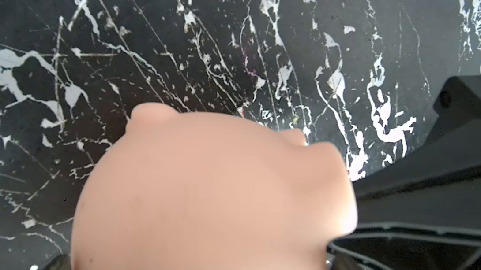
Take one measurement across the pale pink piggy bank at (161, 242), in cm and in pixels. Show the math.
Real span: about 7.5 cm
Opposite edges: (72, 236), (325, 253)
Apparent span = sqrt((325 - 72)^2 + (253 - 236)^2) = 254 px
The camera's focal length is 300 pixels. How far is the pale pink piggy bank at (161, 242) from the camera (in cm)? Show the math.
Depth = focal length * real span / apparent span = 300 * 7.5 / 254 = 8.9 cm
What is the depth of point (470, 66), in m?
0.275
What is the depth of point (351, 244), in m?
0.116
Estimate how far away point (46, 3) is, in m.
0.126
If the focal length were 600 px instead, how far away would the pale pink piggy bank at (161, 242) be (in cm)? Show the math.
Depth = focal length * real span / apparent span = 600 * 7.5 / 254 = 17.7 cm
